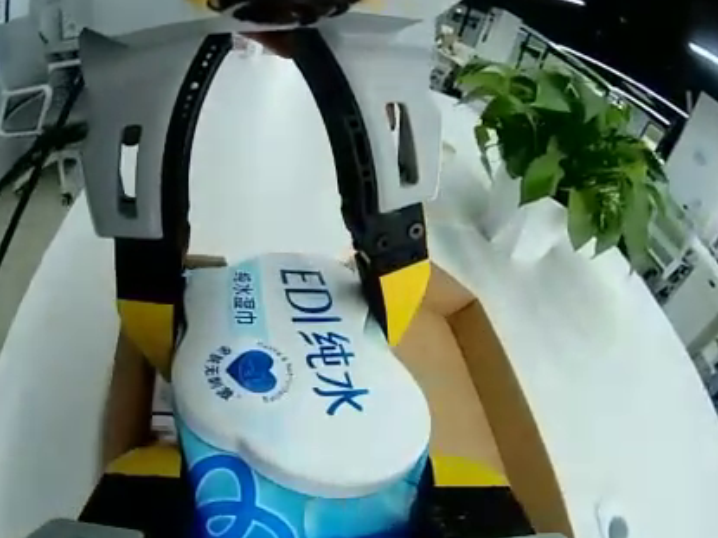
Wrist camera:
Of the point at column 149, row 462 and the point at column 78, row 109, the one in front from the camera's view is the point at column 149, row 462.
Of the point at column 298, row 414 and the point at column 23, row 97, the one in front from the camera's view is the point at column 298, row 414.
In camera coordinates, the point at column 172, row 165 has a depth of 9 cm.
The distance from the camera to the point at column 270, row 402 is 9 cm.
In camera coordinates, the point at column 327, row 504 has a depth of 8 cm.
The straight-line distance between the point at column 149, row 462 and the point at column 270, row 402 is 4 cm.
